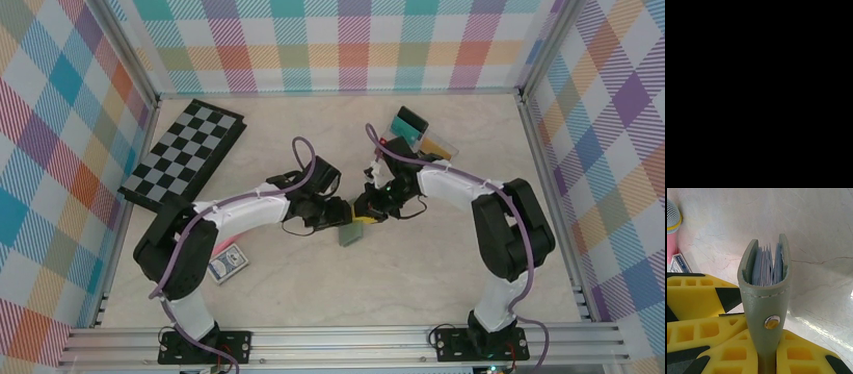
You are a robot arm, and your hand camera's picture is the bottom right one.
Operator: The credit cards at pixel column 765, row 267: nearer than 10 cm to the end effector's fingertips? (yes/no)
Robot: yes
